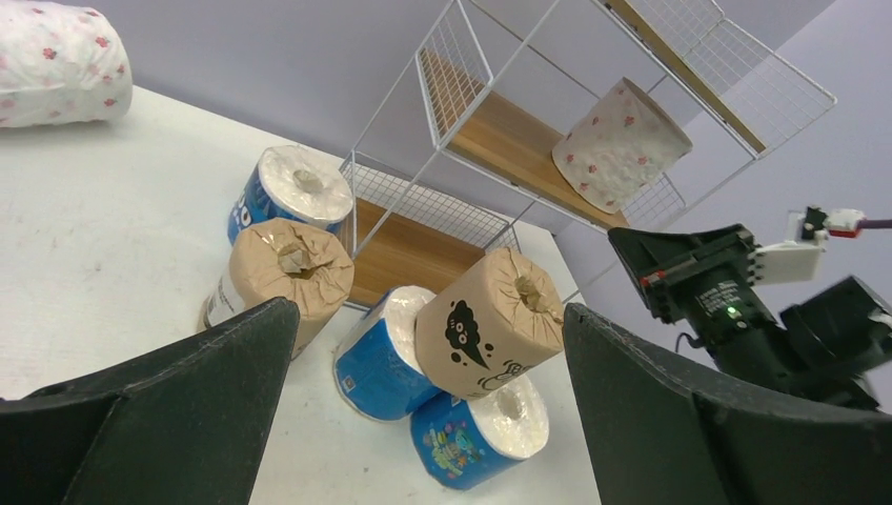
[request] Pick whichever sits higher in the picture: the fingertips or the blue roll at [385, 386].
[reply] The fingertips
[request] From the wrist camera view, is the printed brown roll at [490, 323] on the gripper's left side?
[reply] No
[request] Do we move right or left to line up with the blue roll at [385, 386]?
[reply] Left
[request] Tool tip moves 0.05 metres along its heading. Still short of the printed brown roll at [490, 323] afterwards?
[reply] Yes
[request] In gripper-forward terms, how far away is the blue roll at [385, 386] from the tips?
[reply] 0.101 metres
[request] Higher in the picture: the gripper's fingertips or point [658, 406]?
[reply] The gripper's fingertips
